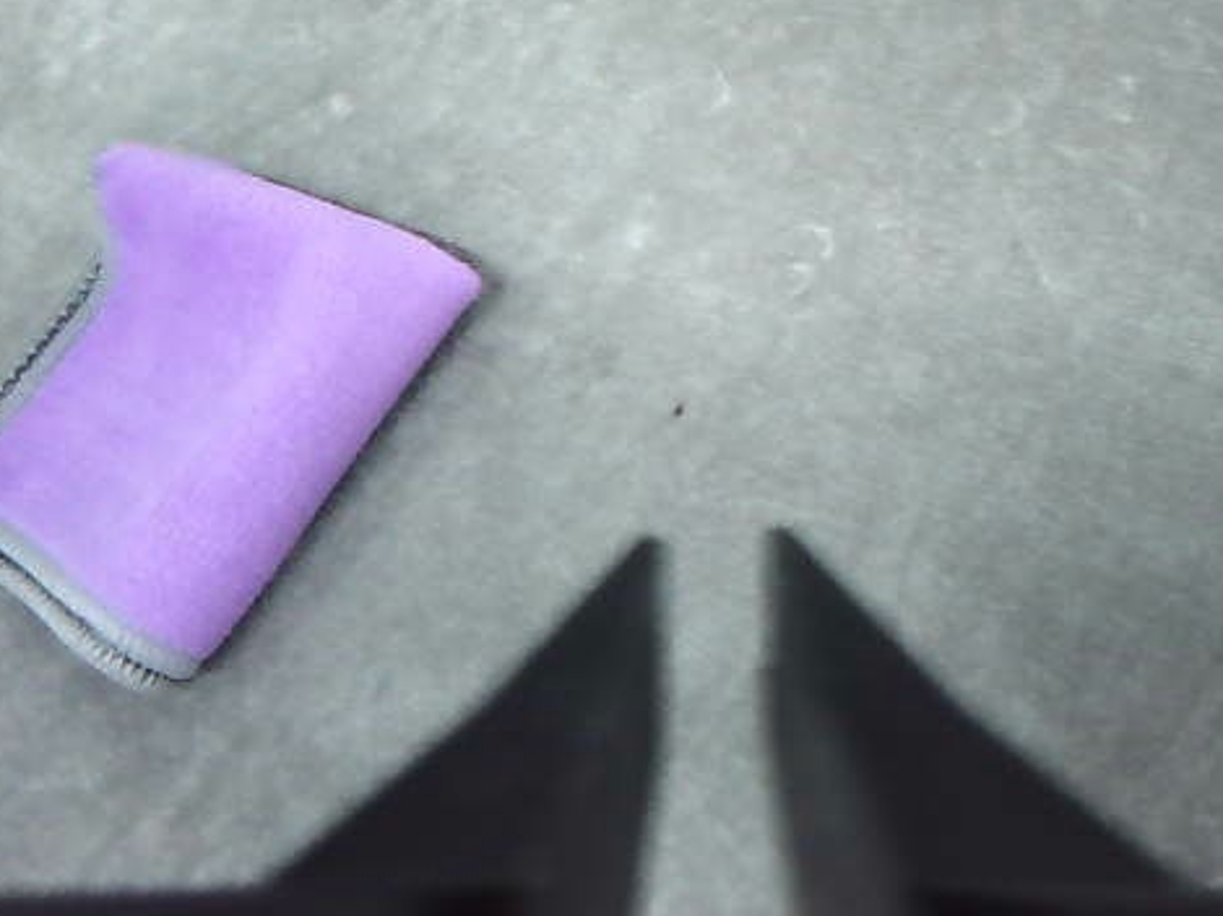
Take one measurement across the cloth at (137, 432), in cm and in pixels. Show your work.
Real size ≈ 12.6 cm
Opposite edges: (16, 598), (312, 195)
Apparent size = sqrt((312 - 16)^2 + (598 - 195)^2) = 500 px
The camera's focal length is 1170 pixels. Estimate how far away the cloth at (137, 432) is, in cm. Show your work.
Depth = focal length * real size / apparent size = 1170 * 12.6 / 500 = 29.5 cm
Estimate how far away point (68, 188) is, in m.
0.39
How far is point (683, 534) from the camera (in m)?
0.27
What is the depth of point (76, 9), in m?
0.45
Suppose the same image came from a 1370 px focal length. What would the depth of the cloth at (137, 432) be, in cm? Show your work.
Depth = focal length * real size / apparent size = 1370 * 12.6 / 500 = 34.5 cm
